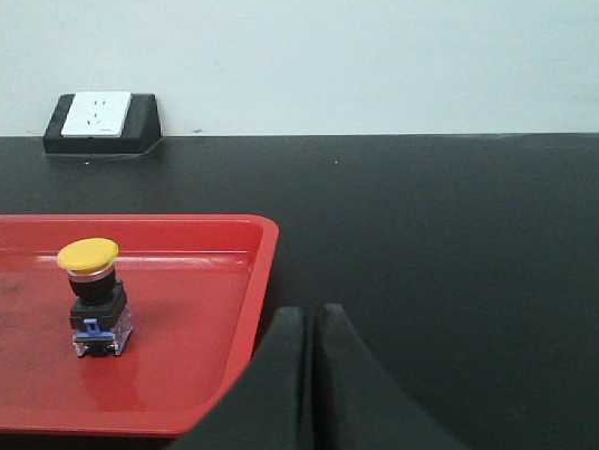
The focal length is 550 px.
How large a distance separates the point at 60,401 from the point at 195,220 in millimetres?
210

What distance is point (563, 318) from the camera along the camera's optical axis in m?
0.420

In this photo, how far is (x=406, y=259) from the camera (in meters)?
0.507

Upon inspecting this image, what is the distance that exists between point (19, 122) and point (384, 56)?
59.0cm

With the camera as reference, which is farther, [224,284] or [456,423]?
[224,284]

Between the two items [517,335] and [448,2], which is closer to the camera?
[517,335]

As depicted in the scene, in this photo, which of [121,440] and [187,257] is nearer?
[121,440]

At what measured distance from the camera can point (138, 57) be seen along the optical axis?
2.755 ft

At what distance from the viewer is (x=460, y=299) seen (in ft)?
1.469

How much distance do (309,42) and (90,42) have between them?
1.081 ft

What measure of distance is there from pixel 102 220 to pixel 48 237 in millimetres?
55

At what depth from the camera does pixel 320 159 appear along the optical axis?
0.765 m

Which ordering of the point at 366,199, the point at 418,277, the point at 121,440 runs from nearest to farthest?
the point at 121,440 → the point at 418,277 → the point at 366,199

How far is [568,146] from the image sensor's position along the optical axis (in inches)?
30.34

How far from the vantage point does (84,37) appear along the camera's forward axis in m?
0.832

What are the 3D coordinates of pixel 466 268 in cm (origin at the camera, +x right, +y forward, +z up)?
(14.8, 48.9, -3.9)

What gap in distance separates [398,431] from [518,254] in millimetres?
477

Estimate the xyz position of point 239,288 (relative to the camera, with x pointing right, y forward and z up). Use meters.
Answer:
(-0.051, 0.472, -0.054)

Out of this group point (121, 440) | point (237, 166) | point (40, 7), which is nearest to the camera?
point (121, 440)

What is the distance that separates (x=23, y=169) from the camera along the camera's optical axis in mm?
764

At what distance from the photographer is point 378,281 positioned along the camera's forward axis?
474 millimetres

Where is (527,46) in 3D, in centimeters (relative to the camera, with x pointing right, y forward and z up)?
(32.9, 79.1, 25.9)

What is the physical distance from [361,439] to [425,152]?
28.88 inches
